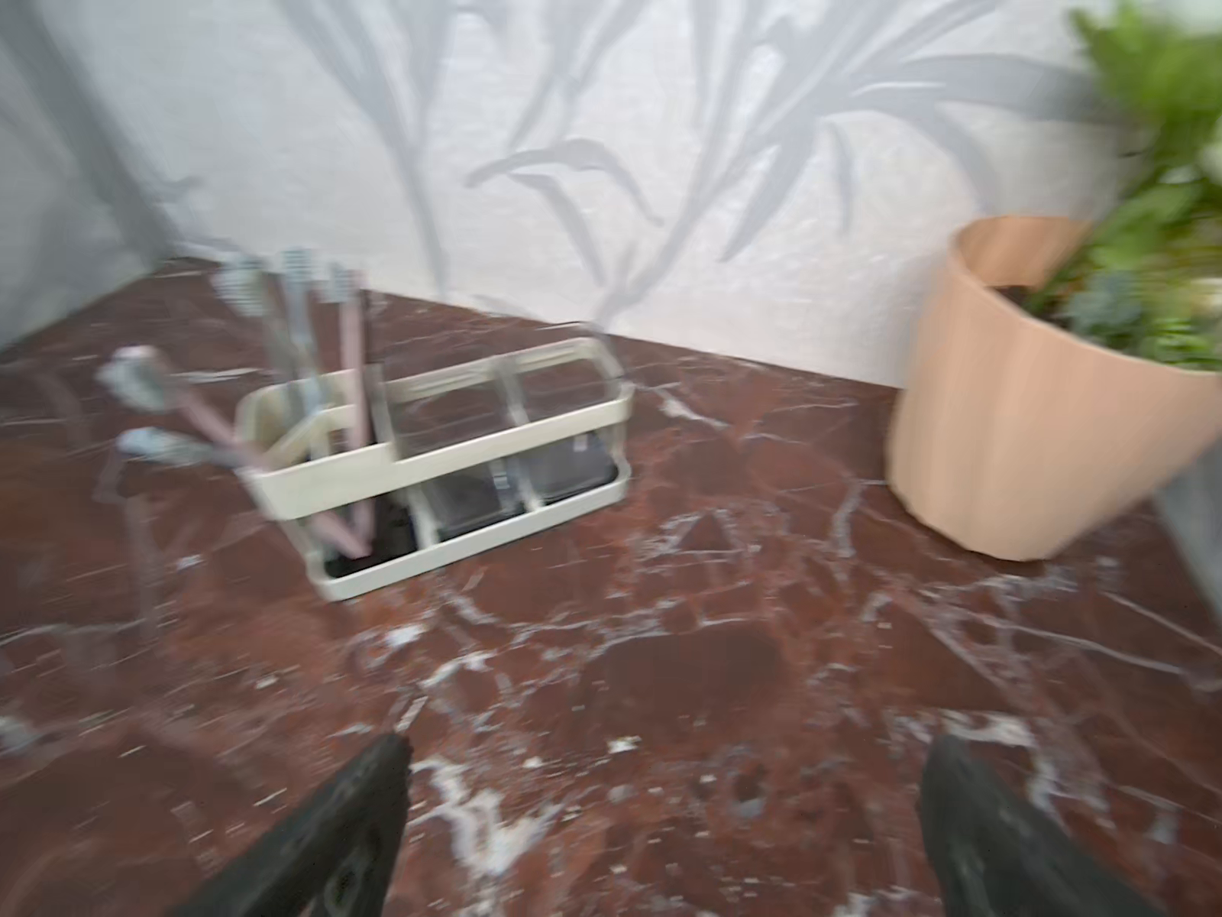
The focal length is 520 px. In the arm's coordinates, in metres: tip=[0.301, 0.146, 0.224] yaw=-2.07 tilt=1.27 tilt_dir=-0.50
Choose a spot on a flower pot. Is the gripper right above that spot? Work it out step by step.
Flower pot: pixel (1041, 428)
Where the gripper would land: below the image
Error right in the image ≈ 0.227 m
Error up in the image ≈ 0.207 m
Image right, in the arm's axes = (cos(yaw), sin(yaw)) = (cos(-2.07), sin(-2.07)) = (-0.479, -0.878)
Image up, in the arm's axes = (-sin(yaw), cos(yaw)) = (0.878, -0.479)
Move = error right × image right + error up × image up = 0.227 × (-0.479, -0.878) + 0.207 × (0.878, -0.479) = (0.073, -0.298) m
New position = tip + move = (0.301, 0.146) + (0.073, -0.298) = (0.374, -0.152) m
Distance to move = √(0.073² + (-0.298)²) = 0.307 m
Lined up (within 0.02 m)? 0.307 ≥ 0.02, so no
